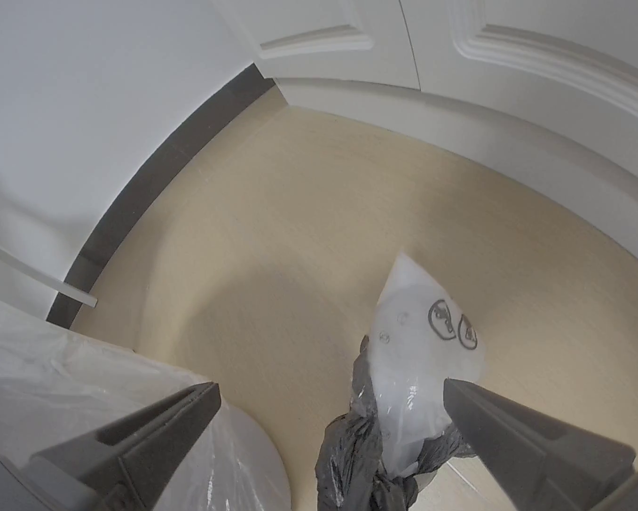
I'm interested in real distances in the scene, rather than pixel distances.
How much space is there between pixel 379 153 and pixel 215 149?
0.474m

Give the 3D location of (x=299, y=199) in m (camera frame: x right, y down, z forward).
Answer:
(-0.029, -0.081, 0.349)

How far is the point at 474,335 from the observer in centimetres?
14.4

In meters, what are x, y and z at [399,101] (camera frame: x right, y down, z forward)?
(0.100, -0.194, 0.268)

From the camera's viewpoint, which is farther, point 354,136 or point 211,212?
point 211,212

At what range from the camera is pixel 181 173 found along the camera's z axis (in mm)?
633

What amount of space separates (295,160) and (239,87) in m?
0.430

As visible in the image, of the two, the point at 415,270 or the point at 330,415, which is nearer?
the point at 415,270

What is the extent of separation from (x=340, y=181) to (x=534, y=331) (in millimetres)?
285

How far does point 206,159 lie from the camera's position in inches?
23.52

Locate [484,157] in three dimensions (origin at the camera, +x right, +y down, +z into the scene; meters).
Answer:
(0.186, -0.113, 0.232)

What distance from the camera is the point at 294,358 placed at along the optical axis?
238mm

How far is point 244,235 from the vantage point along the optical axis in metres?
0.364

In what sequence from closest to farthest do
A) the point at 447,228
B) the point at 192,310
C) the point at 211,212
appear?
the point at 447,228 → the point at 192,310 → the point at 211,212

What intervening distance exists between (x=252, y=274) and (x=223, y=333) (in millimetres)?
87

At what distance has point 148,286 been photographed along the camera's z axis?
43.3 cm

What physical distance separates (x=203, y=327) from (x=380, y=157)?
34.2cm

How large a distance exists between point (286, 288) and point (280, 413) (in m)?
0.137

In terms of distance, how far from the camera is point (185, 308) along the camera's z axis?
13.73 inches

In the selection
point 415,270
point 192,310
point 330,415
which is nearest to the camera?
point 415,270

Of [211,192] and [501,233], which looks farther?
[211,192]

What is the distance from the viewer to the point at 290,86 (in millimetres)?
448

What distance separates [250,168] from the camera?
459 mm
